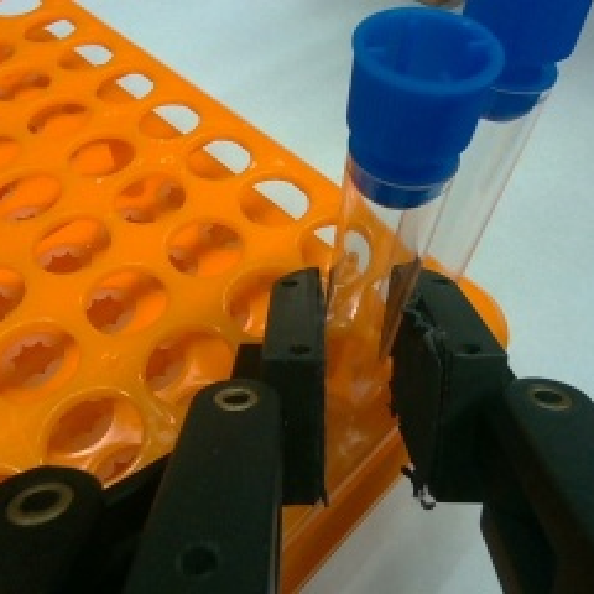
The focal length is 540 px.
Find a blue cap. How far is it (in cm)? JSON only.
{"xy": [426, 55], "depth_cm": 5.5}
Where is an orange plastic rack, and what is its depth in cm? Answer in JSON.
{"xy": [53, 221], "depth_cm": 13.2}
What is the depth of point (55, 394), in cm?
10.6
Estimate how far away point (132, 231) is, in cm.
13.1
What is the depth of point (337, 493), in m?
0.087
